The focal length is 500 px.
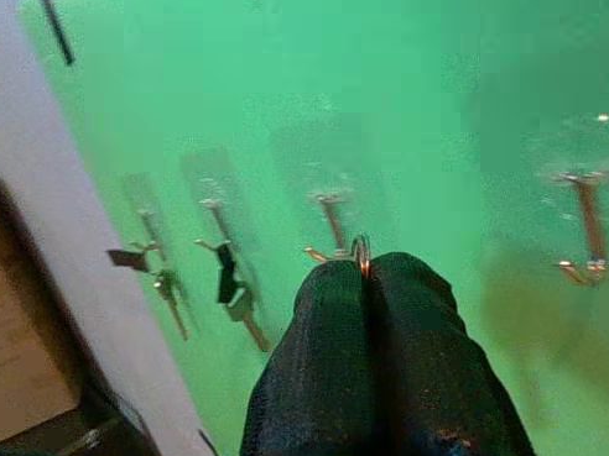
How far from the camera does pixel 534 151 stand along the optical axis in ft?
0.375

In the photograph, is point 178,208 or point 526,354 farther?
point 178,208

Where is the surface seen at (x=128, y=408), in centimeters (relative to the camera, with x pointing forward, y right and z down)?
(71.5, -25.0, 25.6)

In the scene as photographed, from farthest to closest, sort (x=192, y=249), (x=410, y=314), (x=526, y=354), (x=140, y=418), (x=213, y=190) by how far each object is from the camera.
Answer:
(x=140, y=418) > (x=192, y=249) > (x=213, y=190) > (x=526, y=354) > (x=410, y=314)

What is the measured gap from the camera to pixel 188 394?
437mm

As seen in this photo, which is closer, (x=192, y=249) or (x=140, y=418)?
(x=192, y=249)

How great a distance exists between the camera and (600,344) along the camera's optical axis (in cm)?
12.1

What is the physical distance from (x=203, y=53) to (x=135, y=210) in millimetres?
169

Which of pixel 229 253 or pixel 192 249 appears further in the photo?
pixel 192 249

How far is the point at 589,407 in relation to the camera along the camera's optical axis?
0.130 meters

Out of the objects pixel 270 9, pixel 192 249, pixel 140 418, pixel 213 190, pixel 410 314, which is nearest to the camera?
pixel 410 314

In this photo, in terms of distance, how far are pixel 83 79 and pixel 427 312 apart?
12.45 inches

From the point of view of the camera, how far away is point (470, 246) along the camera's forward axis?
0.457ft

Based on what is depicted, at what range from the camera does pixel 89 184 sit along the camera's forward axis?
414 millimetres

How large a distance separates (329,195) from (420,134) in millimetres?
50

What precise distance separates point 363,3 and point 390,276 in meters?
0.084

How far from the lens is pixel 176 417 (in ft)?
1.667

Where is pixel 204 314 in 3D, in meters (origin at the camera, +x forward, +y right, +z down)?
(0.322, -0.064, 0.055)

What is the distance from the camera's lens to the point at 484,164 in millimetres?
126

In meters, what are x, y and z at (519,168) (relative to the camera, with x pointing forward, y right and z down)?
(0.119, 0.052, -0.014)

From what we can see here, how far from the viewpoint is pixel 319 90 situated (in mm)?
162

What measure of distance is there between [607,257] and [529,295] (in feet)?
0.080

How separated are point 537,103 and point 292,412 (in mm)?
88
